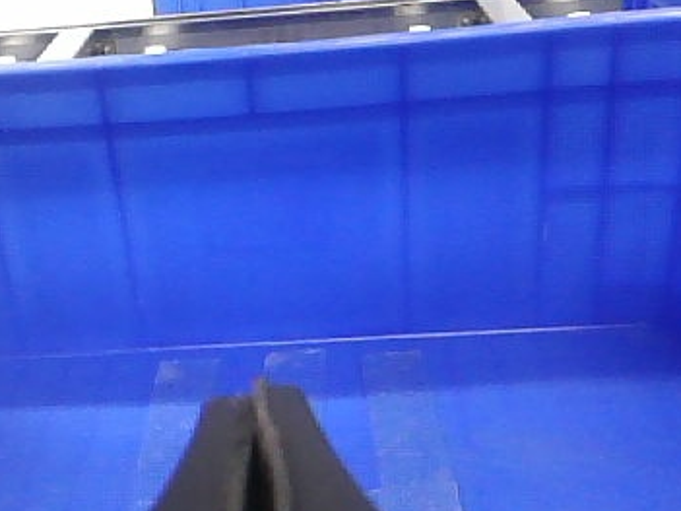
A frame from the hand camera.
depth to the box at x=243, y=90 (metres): 0.434
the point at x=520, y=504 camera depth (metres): 0.405
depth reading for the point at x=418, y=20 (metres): 1.107
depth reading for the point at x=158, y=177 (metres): 0.453
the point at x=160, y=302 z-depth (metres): 0.487
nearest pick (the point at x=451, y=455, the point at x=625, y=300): point at x=451, y=455
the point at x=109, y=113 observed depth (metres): 0.436
